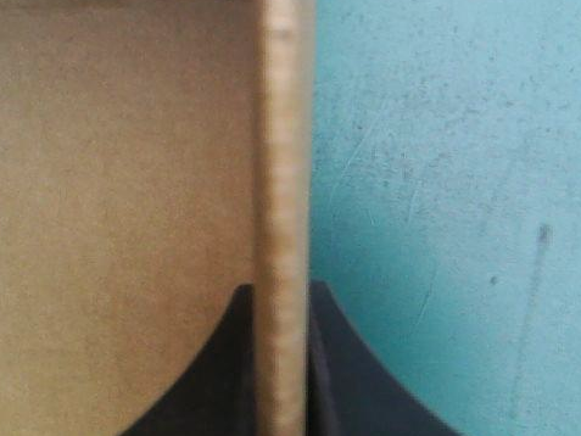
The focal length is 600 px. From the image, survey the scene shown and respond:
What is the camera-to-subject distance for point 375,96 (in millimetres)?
369

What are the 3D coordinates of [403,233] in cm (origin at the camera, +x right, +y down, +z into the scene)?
(6.7, 0.9, 35.9)

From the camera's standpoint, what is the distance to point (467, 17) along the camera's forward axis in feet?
1.188

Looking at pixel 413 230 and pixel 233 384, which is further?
pixel 413 230

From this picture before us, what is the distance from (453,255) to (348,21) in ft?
0.521

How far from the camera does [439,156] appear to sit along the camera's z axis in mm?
358

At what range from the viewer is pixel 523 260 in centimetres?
34.4

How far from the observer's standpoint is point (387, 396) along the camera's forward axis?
82mm

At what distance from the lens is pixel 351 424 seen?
0.075 meters

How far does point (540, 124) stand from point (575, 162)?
0.028 metres

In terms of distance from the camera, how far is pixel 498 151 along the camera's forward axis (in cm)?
35.2

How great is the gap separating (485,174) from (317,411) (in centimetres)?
29.6

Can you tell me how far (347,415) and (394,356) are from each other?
28.6cm

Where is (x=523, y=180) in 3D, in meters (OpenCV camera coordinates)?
(0.132, -0.022, 0.347)

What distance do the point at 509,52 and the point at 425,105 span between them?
57mm

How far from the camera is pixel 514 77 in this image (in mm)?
353

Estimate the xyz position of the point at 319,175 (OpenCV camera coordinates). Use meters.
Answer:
(0.018, -0.026, 0.372)

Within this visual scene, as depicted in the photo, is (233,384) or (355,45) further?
(355,45)

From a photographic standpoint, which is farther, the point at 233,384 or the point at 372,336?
the point at 372,336

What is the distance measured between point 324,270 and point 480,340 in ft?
0.308

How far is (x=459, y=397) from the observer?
344 mm
